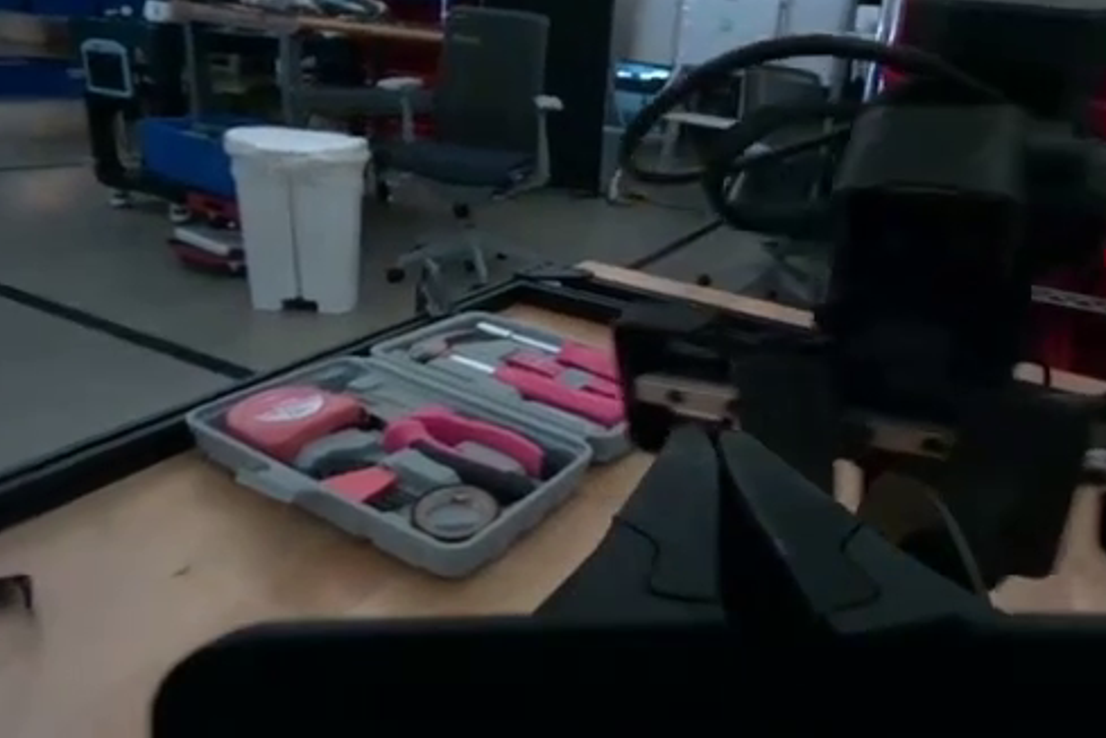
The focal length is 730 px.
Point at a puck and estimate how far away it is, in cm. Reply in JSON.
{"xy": [458, 510], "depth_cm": 36.0}
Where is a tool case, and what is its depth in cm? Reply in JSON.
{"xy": [396, 395], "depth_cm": 46.1}
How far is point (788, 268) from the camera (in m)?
3.36
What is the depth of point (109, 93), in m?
3.23
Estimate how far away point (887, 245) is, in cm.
19.3
